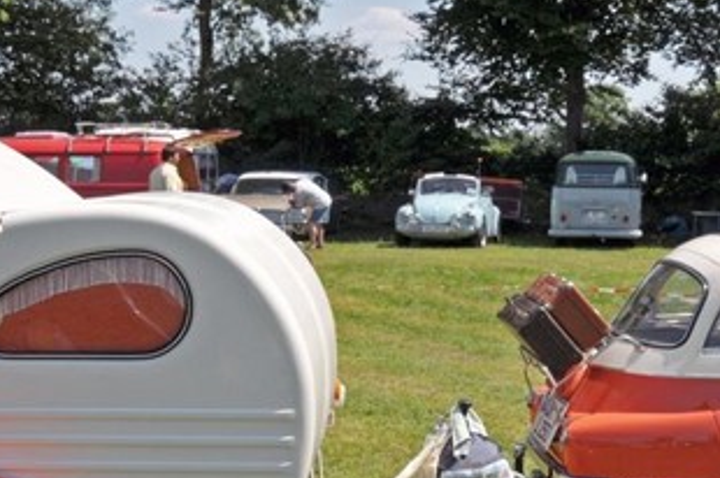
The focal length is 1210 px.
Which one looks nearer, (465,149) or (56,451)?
(56,451)

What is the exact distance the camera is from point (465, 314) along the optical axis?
50.3 feet

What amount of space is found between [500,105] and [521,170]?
230 centimetres

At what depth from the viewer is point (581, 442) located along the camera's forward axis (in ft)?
19.0

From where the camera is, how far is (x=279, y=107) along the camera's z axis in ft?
108

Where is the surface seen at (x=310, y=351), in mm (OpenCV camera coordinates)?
(-204, 462, 4945)

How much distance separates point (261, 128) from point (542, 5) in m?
8.20

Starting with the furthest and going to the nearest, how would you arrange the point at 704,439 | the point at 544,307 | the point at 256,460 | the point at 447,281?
1. the point at 447,281
2. the point at 544,307
3. the point at 704,439
4. the point at 256,460

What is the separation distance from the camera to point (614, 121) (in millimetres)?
33544

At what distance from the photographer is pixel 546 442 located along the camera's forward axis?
6.14 meters

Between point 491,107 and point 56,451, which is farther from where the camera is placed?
point 491,107

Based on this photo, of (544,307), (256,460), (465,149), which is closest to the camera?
(256,460)

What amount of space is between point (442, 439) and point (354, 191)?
87.8 ft

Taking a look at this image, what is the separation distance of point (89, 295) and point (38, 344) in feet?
0.94

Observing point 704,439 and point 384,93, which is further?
point 384,93

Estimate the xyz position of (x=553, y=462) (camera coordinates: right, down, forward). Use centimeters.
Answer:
(97, 112, 601)

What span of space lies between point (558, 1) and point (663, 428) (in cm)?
2658

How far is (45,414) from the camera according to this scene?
188 inches

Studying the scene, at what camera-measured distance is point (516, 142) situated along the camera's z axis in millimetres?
33486

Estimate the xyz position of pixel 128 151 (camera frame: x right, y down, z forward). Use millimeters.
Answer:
(-4173, -1555, 22143)

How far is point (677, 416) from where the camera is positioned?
18.8ft

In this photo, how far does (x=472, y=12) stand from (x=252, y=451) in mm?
28103

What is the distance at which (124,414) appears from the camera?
15.6ft
